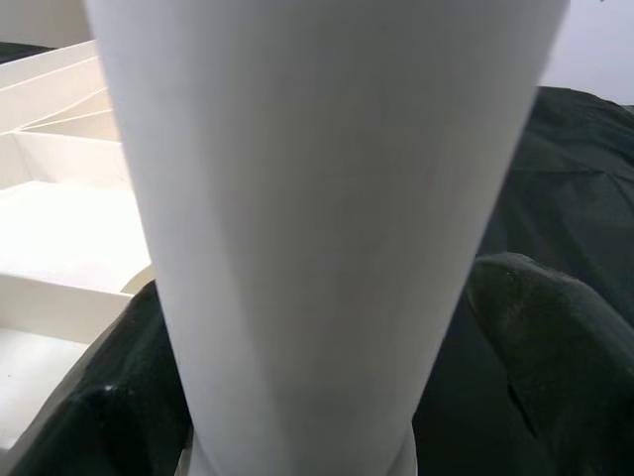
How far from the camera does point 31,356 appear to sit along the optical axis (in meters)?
0.17

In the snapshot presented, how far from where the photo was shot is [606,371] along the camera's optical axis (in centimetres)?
6.0

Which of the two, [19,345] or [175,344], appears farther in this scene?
[19,345]

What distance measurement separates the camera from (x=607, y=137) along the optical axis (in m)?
0.44

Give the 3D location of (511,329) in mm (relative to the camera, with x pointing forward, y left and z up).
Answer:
(80, -39, -19)

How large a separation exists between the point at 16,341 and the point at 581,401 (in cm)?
21.5

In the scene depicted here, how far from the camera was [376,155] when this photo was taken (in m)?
0.04

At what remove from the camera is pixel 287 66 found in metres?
0.04

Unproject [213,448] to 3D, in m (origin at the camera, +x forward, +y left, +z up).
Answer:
(0.066, 0.017, -0.036)

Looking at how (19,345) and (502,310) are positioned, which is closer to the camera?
(502,310)

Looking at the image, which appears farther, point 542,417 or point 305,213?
point 542,417

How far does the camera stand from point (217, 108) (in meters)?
0.04

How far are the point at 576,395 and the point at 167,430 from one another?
0.07 metres

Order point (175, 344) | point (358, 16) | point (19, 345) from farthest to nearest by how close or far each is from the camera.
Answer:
point (19, 345) → point (175, 344) → point (358, 16)

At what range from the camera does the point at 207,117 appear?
4.3 cm

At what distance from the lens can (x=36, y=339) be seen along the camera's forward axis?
182 millimetres

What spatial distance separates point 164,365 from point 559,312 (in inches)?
2.65

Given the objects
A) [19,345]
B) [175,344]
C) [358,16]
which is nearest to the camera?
[358,16]

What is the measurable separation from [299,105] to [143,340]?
0.149 feet

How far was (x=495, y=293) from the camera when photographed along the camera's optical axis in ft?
0.27

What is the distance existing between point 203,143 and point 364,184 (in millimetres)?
19

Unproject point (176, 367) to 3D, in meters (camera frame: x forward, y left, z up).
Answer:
(0.065, 0.023, -0.022)
